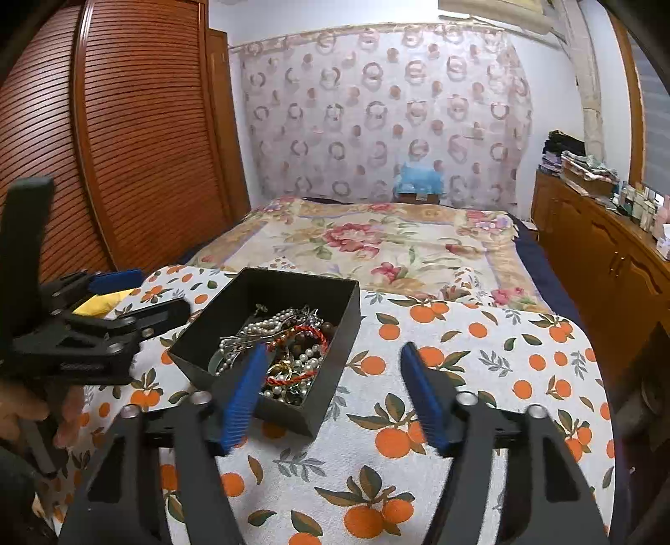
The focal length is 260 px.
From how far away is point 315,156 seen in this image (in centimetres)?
193.1

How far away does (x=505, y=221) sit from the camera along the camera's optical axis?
1061 millimetres

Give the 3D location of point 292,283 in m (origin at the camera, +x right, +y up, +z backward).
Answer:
(-0.041, -0.001, -0.253)

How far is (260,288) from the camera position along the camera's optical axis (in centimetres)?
26.9

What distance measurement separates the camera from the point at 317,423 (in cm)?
16.8

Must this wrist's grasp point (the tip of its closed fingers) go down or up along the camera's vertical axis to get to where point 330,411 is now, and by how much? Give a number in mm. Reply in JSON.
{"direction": "down", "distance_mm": 66}

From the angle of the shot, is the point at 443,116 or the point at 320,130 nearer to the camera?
the point at 443,116

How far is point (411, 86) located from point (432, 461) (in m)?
2.073

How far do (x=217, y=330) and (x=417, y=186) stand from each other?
186.4cm

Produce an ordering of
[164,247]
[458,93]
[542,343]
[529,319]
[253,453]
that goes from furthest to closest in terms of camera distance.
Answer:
[458,93]
[164,247]
[529,319]
[542,343]
[253,453]

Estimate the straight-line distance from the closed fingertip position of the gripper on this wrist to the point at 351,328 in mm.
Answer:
95

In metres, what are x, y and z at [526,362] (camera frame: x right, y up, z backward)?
(0.188, -0.077, -0.190)

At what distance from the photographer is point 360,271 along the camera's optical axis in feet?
2.790

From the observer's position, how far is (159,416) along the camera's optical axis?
6.1 cm

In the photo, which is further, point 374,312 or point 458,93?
point 458,93

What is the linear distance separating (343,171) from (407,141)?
0.570 m

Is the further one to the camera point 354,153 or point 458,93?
point 354,153

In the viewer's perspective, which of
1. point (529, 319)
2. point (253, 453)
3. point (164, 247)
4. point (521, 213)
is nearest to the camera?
point (253, 453)

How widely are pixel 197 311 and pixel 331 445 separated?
24.2 cm

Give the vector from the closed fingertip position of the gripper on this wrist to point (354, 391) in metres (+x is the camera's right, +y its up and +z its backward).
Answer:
(0.016, -0.054, -0.072)

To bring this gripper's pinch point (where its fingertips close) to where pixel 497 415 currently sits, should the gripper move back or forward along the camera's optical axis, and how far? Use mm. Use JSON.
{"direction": "back", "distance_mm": 67}

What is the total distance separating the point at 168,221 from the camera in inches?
36.22

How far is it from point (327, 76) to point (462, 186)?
4.418 feet

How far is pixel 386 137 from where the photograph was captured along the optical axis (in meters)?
1.710

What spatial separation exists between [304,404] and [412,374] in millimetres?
77

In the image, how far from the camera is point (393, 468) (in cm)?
14.3

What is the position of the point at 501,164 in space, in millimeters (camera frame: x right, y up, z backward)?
(1259, 890, -1484)
